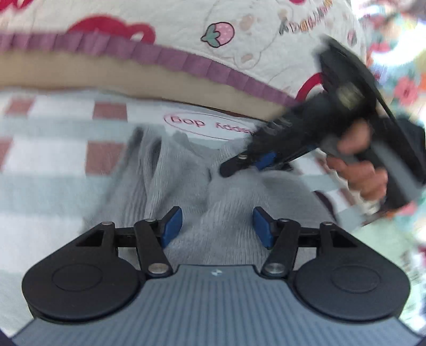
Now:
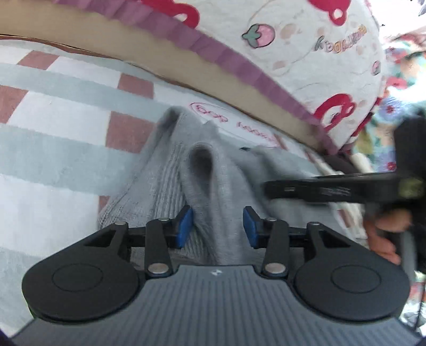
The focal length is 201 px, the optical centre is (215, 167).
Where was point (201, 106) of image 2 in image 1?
[175, 116]
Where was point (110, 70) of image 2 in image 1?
[84, 101]
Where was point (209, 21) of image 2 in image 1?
[165, 33]
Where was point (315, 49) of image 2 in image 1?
[280, 34]
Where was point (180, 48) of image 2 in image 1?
[145, 65]
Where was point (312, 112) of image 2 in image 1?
[294, 96]
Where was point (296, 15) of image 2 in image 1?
[251, 4]
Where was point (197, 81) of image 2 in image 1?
[169, 92]
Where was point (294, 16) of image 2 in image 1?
[250, 6]
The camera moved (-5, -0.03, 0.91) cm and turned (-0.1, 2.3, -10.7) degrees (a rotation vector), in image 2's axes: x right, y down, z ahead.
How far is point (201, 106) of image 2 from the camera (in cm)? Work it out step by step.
Match in image 1: (175, 116)
Lens distortion: small
With the camera's turn undone = (175, 116) rotated by (0.1, -2.3, 10.7) degrees = (177, 108)
Disparity in x = 177 - 201 = -24 px
Pixels from centre = 177 - 215 = -38 px
Depth = (focal length · move right - pixels from centre · move ahead) / disparity = (201 · (-5) - (-38) · 0.91) / (-24) = (-1005 - (-34.58)) / (-24) = -970.42 / (-24) = 40.4 cm
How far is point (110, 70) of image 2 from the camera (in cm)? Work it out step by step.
Match in image 1: (84, 101)
Lens distortion: too large to triangulate
Depth ≈ 29.9 cm
